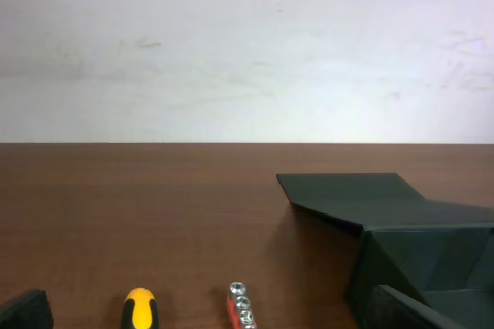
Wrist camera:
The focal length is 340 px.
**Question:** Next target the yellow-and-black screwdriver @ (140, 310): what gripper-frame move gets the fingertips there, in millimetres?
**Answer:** left by 56, then down by 133, then forward by 124

